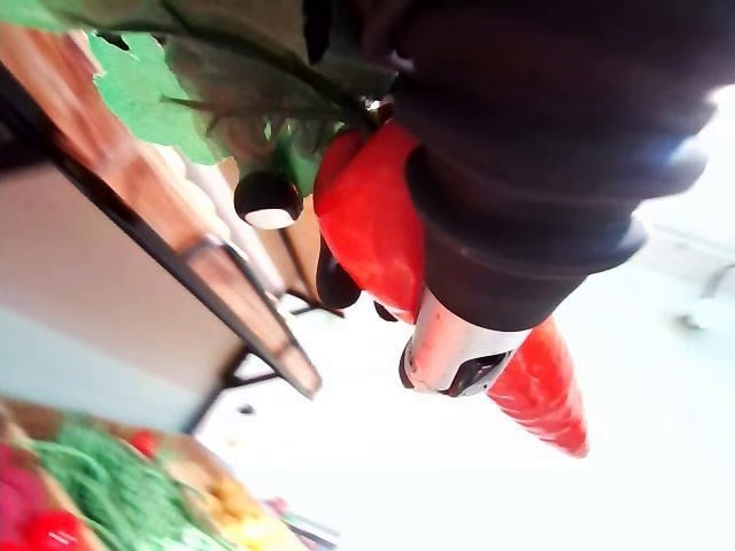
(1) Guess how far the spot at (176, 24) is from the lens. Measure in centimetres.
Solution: About 10.2 centimetres.
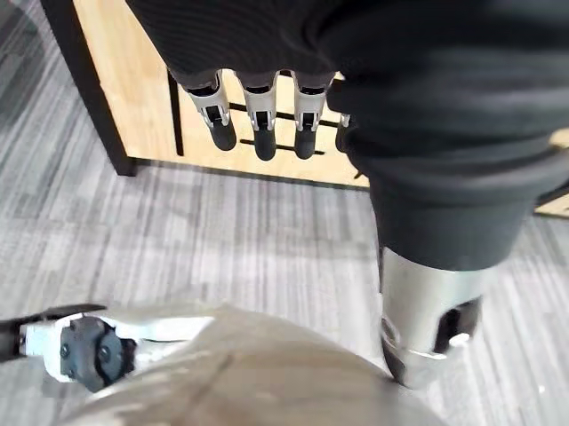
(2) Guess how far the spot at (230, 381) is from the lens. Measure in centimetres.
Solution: About 14.7 centimetres.
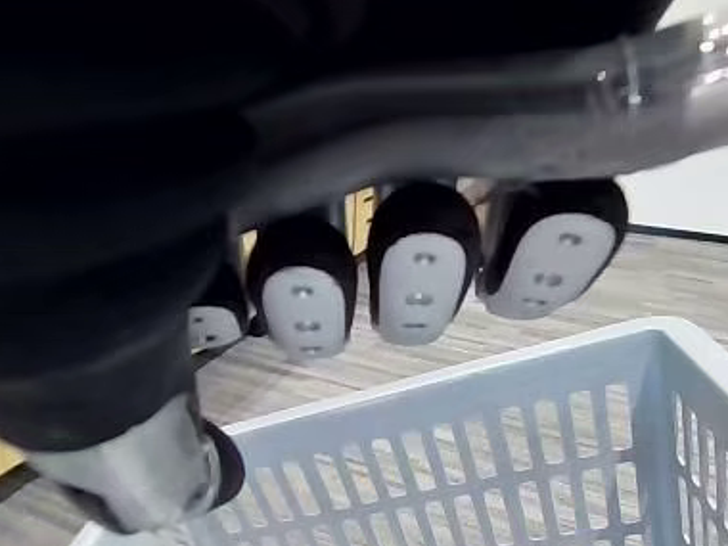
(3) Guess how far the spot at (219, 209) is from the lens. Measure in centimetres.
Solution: About 6.3 centimetres.
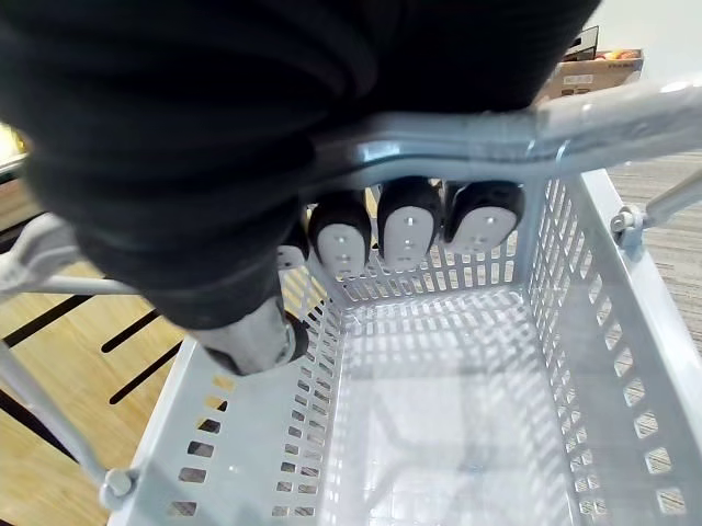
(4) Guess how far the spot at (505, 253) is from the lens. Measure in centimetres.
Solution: About 32.2 centimetres.
